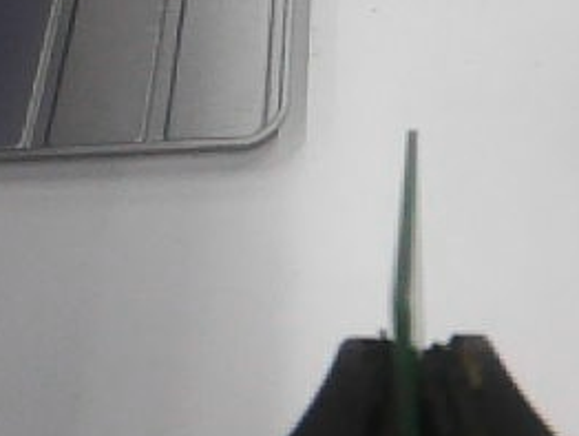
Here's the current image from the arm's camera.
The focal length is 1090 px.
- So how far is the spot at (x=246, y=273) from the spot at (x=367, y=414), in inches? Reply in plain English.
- About 10.7 inches apart.
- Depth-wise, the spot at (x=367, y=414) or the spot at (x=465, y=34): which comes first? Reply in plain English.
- That's the spot at (x=367, y=414).
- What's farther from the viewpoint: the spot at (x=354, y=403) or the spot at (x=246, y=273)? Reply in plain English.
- That's the spot at (x=246, y=273).
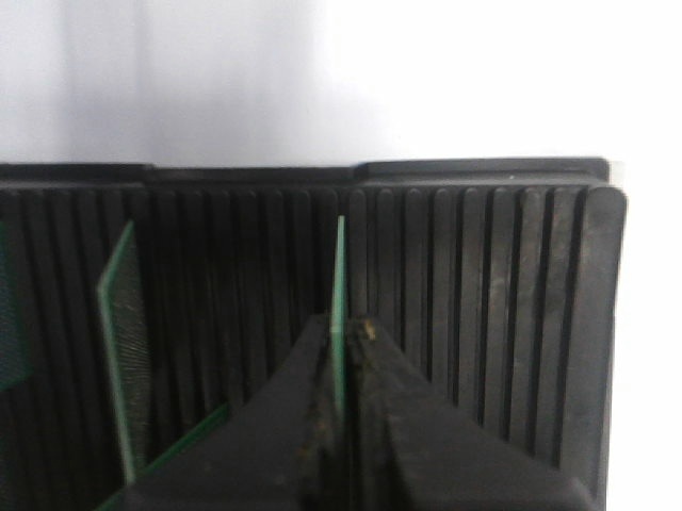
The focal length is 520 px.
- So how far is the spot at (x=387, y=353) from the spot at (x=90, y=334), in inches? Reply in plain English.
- About 5.6 inches apart.
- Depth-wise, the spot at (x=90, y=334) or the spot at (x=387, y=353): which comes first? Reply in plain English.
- That's the spot at (x=387, y=353).
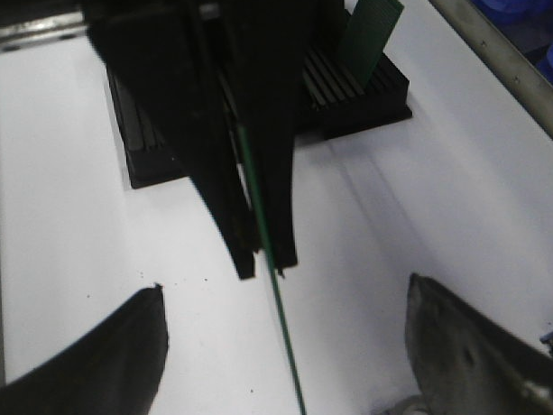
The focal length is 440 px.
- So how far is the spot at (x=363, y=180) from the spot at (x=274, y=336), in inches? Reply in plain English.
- About 5.8 inches apart.
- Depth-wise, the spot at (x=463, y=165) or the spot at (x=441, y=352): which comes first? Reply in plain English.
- That's the spot at (x=441, y=352).
